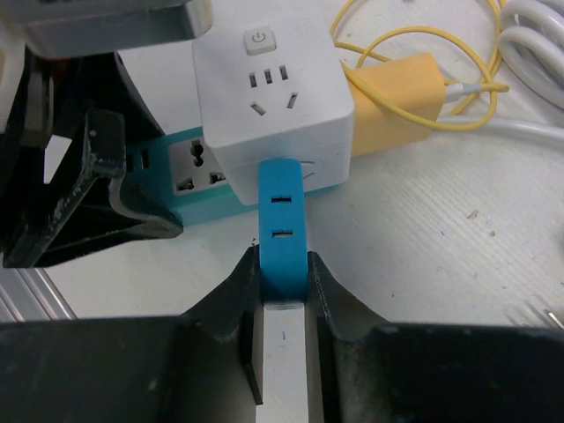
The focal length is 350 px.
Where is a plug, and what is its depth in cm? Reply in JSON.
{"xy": [275, 96], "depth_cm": 13.0}
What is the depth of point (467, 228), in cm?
20.5
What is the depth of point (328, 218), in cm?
22.8
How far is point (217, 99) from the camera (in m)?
0.134
